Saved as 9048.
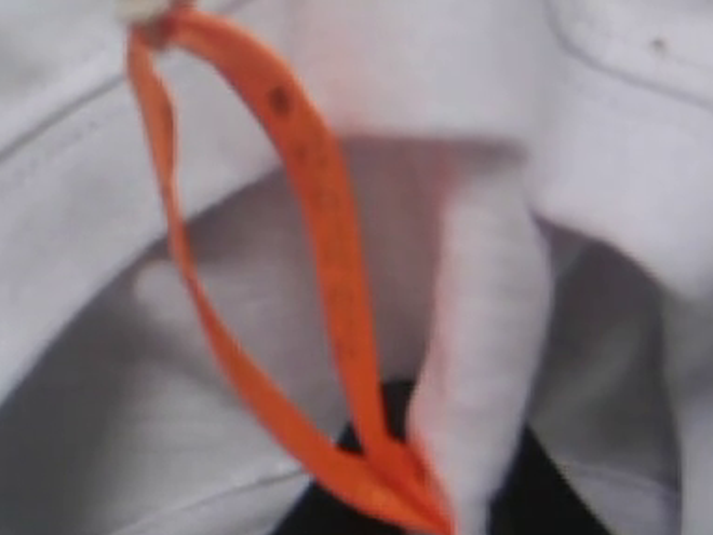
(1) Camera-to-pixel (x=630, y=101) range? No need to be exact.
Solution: 10 centimeters
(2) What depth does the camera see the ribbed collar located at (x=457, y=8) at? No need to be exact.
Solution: 9 centimeters
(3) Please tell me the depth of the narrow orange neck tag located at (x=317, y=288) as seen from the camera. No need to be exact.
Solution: 11 centimeters
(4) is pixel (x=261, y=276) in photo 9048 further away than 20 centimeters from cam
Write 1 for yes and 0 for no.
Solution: 0
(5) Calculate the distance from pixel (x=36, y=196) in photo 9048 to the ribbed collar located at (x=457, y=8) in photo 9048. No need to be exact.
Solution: 5 centimeters
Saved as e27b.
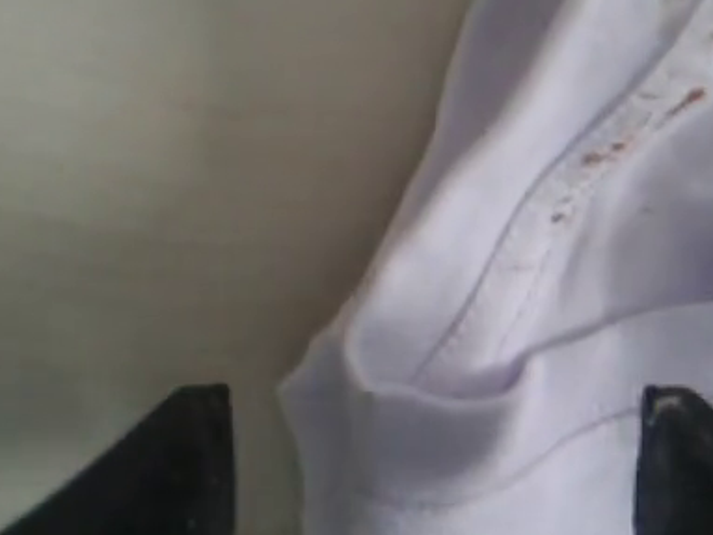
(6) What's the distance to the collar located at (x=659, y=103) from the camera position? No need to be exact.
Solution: 13 centimeters
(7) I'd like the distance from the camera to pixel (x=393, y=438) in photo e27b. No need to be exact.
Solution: 14 centimeters
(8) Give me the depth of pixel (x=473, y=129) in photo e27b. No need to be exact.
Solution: 14 centimeters
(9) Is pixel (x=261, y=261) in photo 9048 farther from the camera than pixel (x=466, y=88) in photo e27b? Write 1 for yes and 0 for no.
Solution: 0
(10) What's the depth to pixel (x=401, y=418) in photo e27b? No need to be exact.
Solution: 14 centimeters
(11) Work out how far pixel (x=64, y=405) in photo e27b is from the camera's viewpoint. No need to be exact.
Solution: 14 centimeters
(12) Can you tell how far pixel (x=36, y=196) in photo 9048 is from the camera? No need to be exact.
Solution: 11 centimeters
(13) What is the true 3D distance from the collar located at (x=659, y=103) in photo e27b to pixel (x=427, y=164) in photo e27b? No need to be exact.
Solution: 4 centimeters
